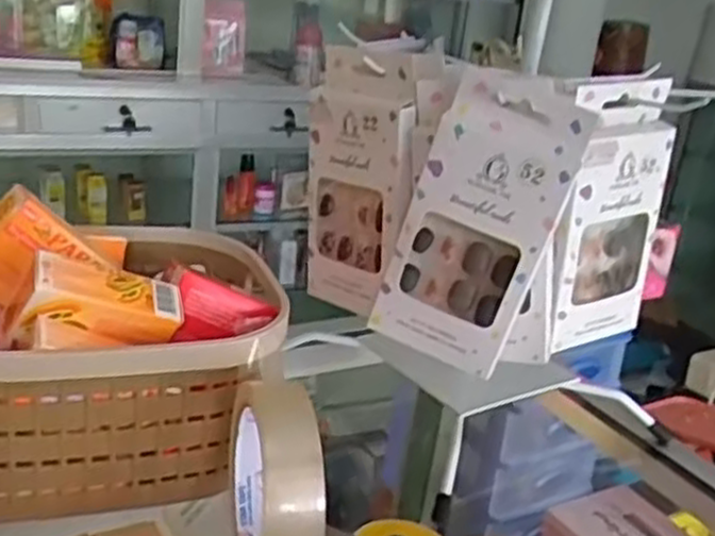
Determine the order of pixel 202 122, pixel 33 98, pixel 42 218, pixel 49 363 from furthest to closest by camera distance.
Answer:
pixel 202 122, pixel 33 98, pixel 42 218, pixel 49 363

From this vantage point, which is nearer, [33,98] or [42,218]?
[42,218]

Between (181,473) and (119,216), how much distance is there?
1477 millimetres

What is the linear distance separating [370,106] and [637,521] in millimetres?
327

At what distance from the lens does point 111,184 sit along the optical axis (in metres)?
1.82

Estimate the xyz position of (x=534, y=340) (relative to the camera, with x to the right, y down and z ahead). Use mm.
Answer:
(90, 37, 435)

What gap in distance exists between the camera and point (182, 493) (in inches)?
17.17

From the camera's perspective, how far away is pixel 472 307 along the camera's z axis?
42.8 cm

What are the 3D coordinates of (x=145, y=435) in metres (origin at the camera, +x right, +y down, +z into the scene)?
(-0.104, 0.082, 0.412)

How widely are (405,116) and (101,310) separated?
176 millimetres

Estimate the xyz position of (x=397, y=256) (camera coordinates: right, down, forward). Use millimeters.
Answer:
(20, -6, 432)

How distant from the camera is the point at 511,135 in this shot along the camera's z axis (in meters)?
0.40

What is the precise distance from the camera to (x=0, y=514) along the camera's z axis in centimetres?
40.4

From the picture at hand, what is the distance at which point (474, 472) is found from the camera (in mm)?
764

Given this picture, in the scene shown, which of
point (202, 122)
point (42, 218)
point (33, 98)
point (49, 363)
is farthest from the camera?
point (202, 122)

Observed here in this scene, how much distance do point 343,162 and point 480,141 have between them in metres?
0.09

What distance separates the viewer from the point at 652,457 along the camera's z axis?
1.802 feet

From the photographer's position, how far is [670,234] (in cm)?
73.1

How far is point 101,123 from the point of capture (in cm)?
168.7

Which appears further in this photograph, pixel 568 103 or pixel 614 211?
pixel 614 211

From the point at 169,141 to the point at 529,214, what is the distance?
145.2 cm

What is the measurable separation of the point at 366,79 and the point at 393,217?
0.08 m

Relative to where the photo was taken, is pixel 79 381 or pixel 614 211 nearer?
pixel 79 381
